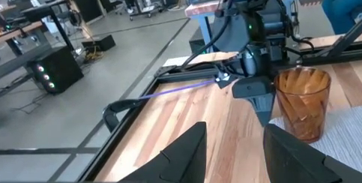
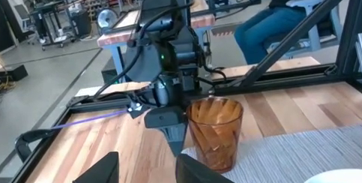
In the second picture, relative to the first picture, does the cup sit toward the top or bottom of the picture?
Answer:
Bottom
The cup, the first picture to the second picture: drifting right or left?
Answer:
Left
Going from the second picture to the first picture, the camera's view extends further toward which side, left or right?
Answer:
Left
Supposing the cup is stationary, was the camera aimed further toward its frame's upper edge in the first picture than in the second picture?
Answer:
No
